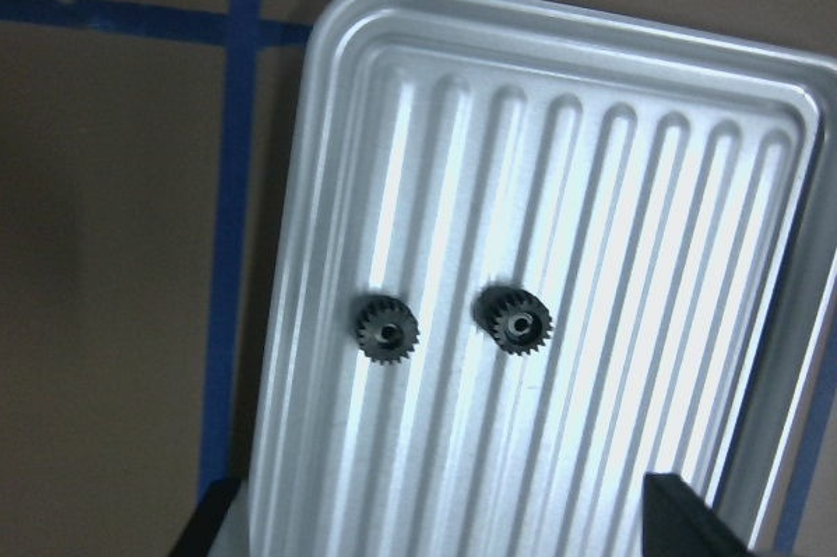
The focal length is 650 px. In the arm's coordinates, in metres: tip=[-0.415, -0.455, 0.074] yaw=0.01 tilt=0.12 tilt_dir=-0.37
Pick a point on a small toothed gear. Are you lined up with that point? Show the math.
Small toothed gear: pixel (384, 320)
Spot straight below the gripper: (401, 381)
Gap right in the picture: about -0.007 m
Gap up in the picture: about 0.027 m
Picture right, in the arm's axes = (cos(yaw), sin(yaw)) = (cos(0.01), sin(0.01)) = (1.000, 0.010)
Picture up, in the arm's axes = (-sin(yaw), cos(yaw)) = (-0.010, 1.000)
Move = gap right * picture right + gap up * picture up = -0.007 * (1.000, 0.010) + 0.027 * (-0.010, 1.000) = (-0.007, 0.027) m
Target = tip + move = (-0.415, -0.455) + (-0.007, 0.027) = (-0.422, -0.428) m
Distance to move = sqrt((-0.007)^2 + 0.027^2) = 0.028 m
Lined up (within 0.02 m)? 0.028 >= 0.02, so no
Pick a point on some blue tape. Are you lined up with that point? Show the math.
Blue tape: pixel (806, 441)
Spot straight below the gripper: (401, 381)
Gap right in the picture: about 0.167 m
Gap up in the picture: about -0.037 m
Picture right, in the arm's axes = (cos(yaw), sin(yaw)) = (cos(0.01), sin(0.01)) = (1.000, 0.010)
Picture up, in the arm's axes = (-sin(yaw), cos(yaw)) = (-0.010, 1.000)
Move = gap right * picture right + gap up * picture up = 0.167 * (1.000, 0.010) + (-0.037) * (-0.010, 1.000) = (0.167, -0.035) m
Target = tip + move = (-0.415, -0.455) + (0.167, -0.035) = (-0.248, -0.490) m
Distance to move = sqrt(0.167^2 + (-0.035)^2) = 0.171 m
Lined up (within 0.02 m)? 0.171 >= 0.02, so no
